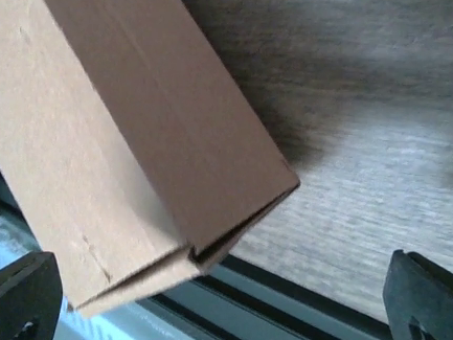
Distance from the end of the fingers to the box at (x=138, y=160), please. 1.4 in
